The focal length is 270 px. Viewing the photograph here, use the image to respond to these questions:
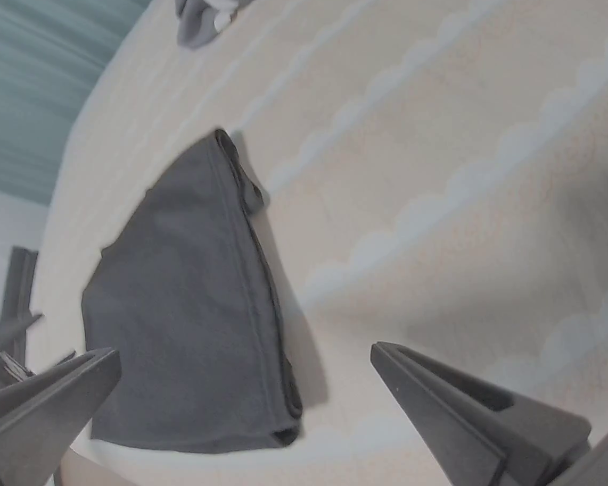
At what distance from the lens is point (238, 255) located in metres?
0.169

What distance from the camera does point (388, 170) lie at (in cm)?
14.1

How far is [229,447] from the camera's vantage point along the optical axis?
14.9 centimetres

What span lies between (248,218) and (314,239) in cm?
4.8

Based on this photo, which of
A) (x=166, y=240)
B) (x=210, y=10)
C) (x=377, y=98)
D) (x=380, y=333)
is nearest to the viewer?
(x=380, y=333)

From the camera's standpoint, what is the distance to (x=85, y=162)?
1.836 feet

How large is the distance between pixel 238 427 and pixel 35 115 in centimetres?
217.1

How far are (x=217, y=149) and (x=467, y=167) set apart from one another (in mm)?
162

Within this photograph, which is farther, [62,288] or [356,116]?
[62,288]

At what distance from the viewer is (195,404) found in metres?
0.164

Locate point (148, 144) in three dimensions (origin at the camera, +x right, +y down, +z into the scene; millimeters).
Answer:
(-211, -136, 324)

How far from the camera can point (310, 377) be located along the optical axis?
0.141 metres

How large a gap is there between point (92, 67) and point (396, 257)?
6.132ft

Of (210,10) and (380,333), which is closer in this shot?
(380,333)

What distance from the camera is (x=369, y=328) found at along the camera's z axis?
0.431 ft

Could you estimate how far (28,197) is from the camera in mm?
1653

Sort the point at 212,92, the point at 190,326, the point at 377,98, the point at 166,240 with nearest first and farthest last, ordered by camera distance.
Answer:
the point at 377,98, the point at 190,326, the point at 166,240, the point at 212,92

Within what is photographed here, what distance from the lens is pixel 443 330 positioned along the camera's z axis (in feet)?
0.373

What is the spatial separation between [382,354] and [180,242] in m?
0.171

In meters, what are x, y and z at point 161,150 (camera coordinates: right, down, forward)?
(-0.171, -0.112, 0.292)

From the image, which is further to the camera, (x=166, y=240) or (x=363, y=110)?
(x=166, y=240)

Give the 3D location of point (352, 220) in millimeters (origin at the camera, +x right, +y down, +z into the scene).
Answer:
(26, -11, 148)

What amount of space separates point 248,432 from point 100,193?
474 millimetres
